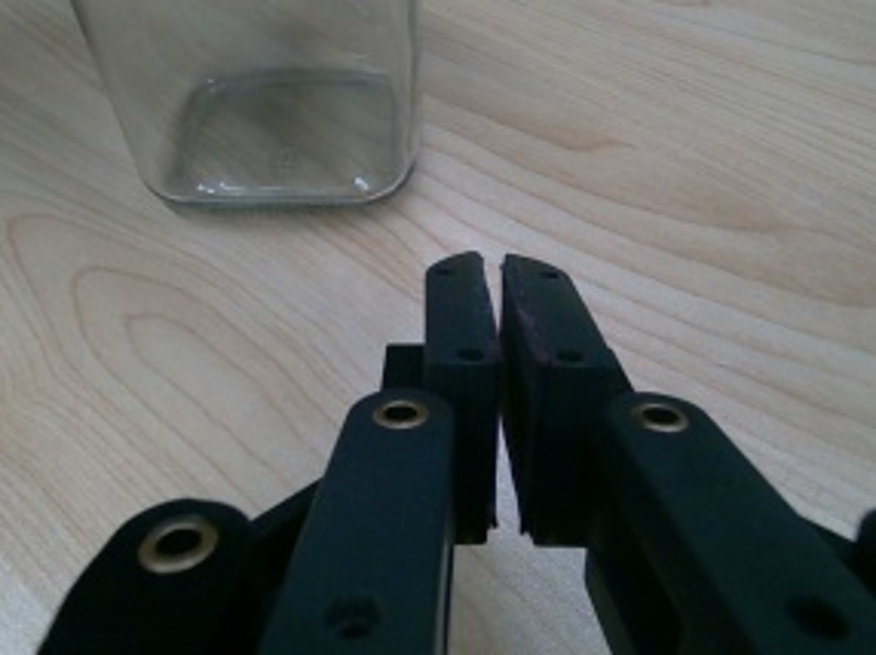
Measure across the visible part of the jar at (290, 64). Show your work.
Real size ≈ 6.8 cm
Edge pixels: (96, 64), (418, 64)
Size in the image = 418 - 96 = 322 px
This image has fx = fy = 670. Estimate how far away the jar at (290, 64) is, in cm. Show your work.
Distance = focal length · real size / size in the image = 670 · 6.8 / 322 = 14.1 cm
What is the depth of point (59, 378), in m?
0.141
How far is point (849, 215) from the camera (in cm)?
17.6
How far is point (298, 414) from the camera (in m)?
0.136
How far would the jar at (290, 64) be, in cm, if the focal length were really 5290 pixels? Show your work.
Distance = focal length · real size / size in the image = 5290 · 6.8 / 322 = 111.7 cm
